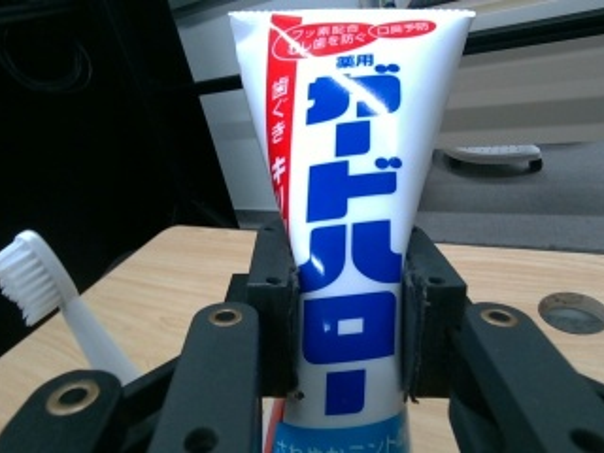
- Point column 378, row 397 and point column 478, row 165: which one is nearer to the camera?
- Point column 378, row 397
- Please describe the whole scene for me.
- A black two-jawed gripper holds a white tube of toothpaste with large blue Japanese lettering and a red stripe. A white toothbrush is at the left, and a light wood-coloured surface with a round hole on the right lies below. The background is dark on the left and grey on the right.
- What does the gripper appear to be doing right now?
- It seems to be gripping and holding up a tube with Japanese writing on it.
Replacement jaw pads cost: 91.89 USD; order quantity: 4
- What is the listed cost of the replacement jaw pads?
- 91.89 USD
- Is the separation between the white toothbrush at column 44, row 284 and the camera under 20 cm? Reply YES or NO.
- YES
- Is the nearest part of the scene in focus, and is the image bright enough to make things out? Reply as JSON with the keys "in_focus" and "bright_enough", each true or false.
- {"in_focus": true, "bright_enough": true}
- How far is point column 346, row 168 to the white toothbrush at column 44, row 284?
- 9.4 cm
